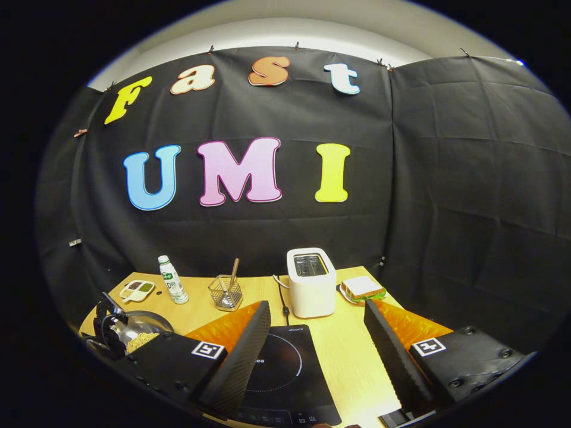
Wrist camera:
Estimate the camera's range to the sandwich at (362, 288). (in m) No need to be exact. ~0.51m.
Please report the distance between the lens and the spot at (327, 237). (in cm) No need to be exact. ~91cm.
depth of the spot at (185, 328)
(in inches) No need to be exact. ~16in.
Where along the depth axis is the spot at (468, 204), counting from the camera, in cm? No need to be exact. ~50cm.
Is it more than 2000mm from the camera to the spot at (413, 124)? Nope.
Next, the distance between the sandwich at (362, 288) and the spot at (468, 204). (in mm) ~598mm.
